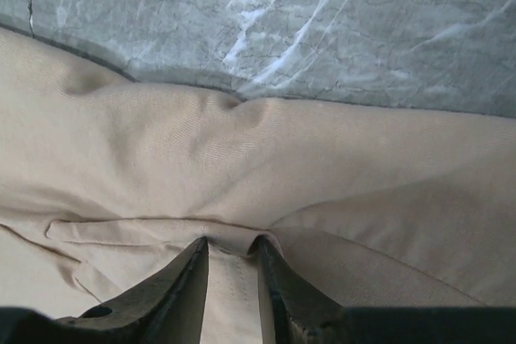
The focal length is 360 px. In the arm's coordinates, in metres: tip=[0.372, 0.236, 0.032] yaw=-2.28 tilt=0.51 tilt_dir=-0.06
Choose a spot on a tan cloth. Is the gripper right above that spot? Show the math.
Tan cloth: at (392, 206)
Where the gripper would land: (235, 240)
Error right in the image: about 0.059 m
Error up in the image: about 0.023 m
Image right, in the arm's axes = (cos(yaw), sin(yaw)) = (cos(-2.28), sin(-2.28)) = (-0.651, -0.759)
Image up, in the arm's axes = (-sin(yaw), cos(yaw)) = (0.759, -0.651)
Move = error right * image right + error up * image up = 0.059 * (-0.651, -0.759) + 0.023 * (0.759, -0.651) = (-0.021, -0.060) m
New position = tip + move = (0.372, 0.236) + (-0.021, -0.060) = (0.351, 0.176) m
Distance to move = sqrt((-0.021)^2 + (-0.060)^2) = 0.064 m
Lined up (within 0.02 m)? 0.064 >= 0.02, so no
